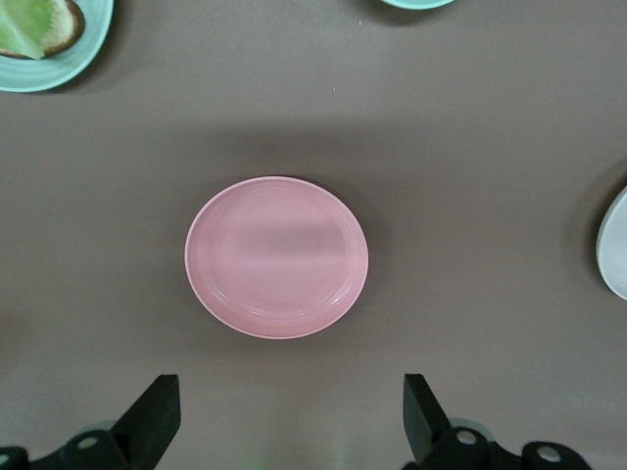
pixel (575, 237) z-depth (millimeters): 438
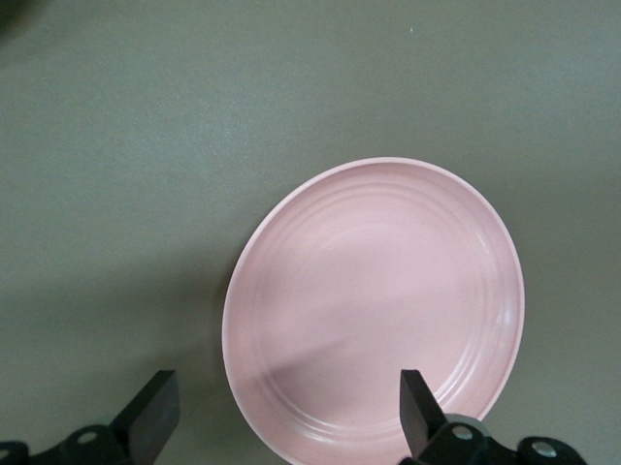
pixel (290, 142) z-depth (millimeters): 225
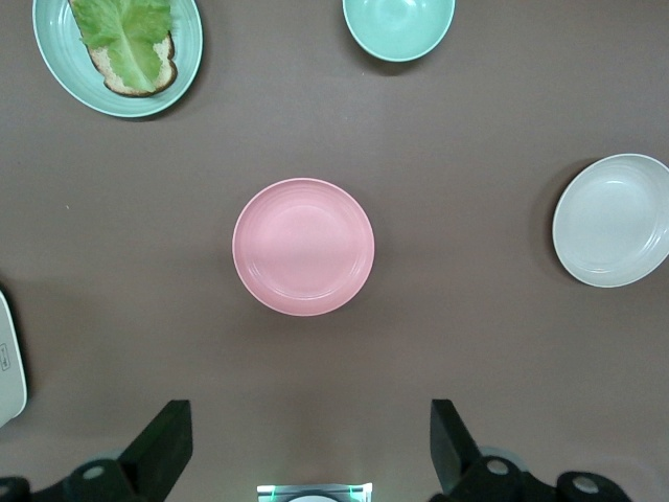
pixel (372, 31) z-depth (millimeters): 516
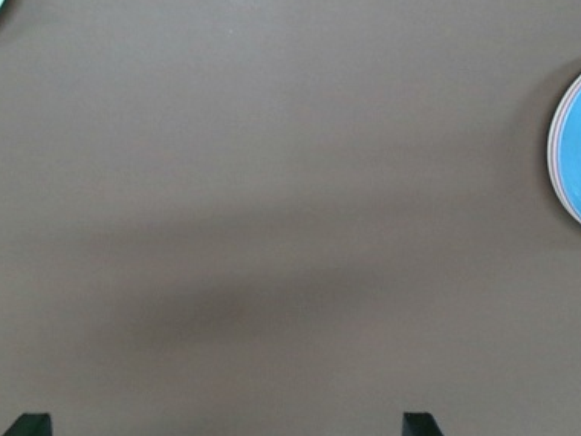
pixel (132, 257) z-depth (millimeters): 596
